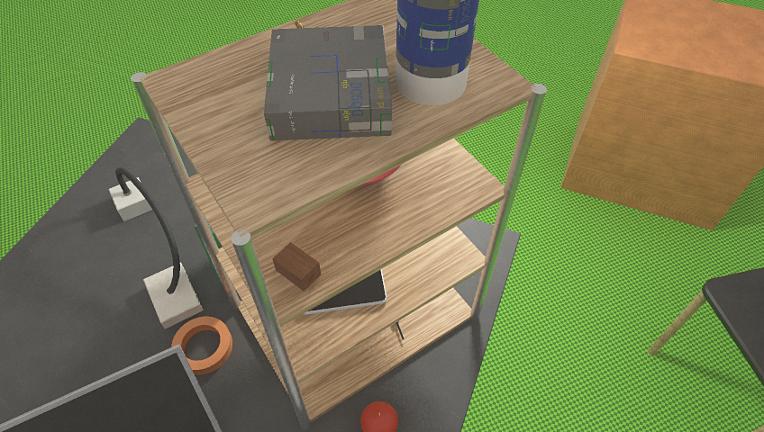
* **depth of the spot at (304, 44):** 67.0cm.
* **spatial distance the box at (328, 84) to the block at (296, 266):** 24.1cm.
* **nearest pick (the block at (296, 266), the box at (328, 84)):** The box.
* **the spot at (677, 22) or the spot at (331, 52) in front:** The spot at (331, 52).
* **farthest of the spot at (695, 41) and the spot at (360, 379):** The spot at (695, 41).
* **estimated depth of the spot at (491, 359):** 200.2cm.
